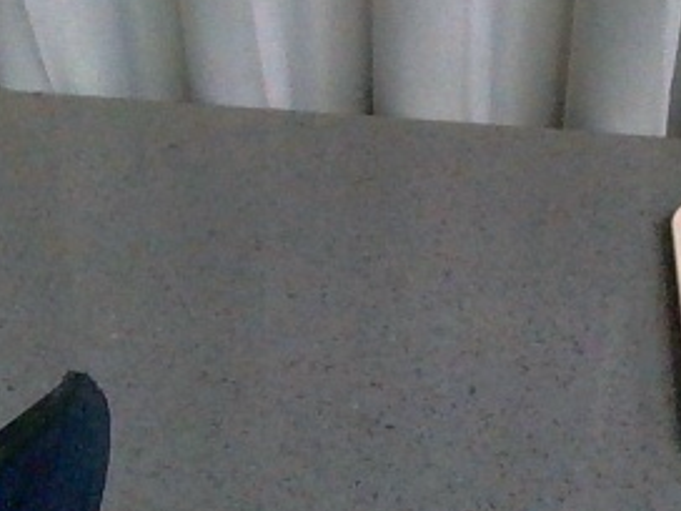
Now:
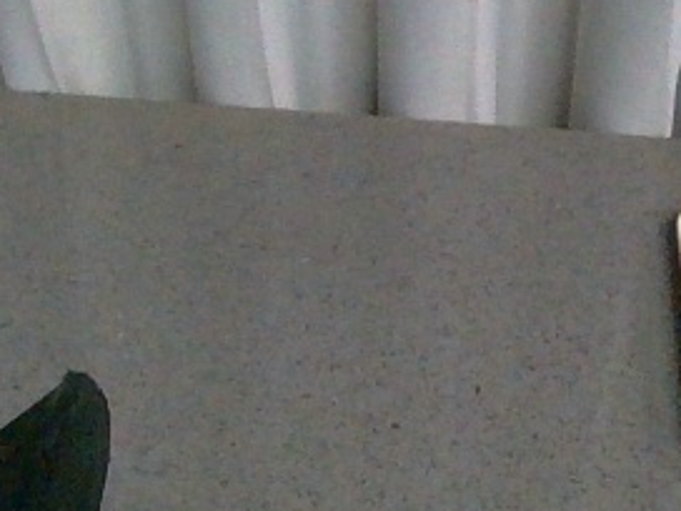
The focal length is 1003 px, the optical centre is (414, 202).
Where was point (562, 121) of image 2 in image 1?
[556, 120]
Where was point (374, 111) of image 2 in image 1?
[368, 110]
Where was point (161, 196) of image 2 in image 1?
[155, 197]
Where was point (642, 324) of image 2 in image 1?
[637, 323]
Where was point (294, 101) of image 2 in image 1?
[288, 101]
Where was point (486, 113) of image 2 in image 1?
[481, 112]
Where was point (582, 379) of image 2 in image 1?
[577, 379]
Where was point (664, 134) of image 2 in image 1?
[659, 133]
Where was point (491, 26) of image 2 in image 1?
[486, 25]
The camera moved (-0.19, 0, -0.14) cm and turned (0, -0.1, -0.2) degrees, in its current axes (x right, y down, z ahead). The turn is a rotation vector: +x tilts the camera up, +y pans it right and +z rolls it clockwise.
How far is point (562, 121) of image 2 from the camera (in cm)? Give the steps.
Match in image 1: (556, 120)
Lens distortion: small
Without the rotation = (556, 120) rotated by (0, 0.1, 0.2) degrees = (558, 120)
Shift in x = 558 - 562 = -4 px, too small to triangulate
Depth by eye ≈ 71.8 cm
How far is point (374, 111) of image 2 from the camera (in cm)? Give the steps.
Match in image 1: (368, 110)
Lens distortion: small
Without the rotation = (368, 110) rotated by (0, 0.1, 0.2) degrees = (370, 110)
Shift in x = 370 - 374 = -4 px, too small to triangulate
Depth by eye ≈ 72.9 cm
